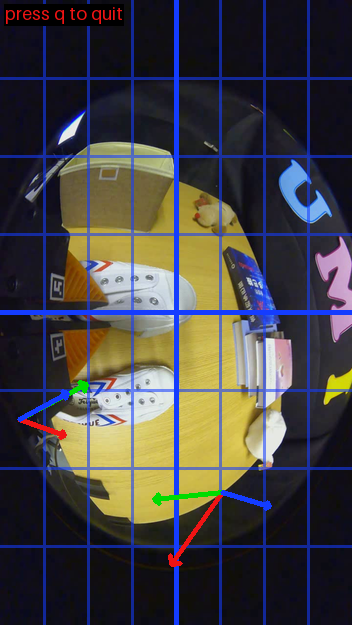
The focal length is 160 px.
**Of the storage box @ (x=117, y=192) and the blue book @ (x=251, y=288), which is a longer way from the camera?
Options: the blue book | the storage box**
the blue book

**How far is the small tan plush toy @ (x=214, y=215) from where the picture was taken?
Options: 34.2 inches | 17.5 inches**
17.5 inches

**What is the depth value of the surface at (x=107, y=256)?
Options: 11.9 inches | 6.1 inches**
11.9 inches

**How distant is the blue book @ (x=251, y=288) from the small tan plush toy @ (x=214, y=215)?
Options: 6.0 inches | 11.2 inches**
11.2 inches

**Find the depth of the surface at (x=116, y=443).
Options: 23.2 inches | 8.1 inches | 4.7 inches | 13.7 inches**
8.1 inches

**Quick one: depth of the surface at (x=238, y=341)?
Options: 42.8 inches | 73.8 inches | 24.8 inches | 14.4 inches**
14.4 inches

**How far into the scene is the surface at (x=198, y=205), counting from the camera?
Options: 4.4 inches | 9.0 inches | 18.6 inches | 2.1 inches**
18.6 inches

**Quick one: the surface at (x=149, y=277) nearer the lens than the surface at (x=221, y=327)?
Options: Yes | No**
Yes

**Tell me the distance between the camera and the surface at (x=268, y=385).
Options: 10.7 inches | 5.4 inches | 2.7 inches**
10.7 inches

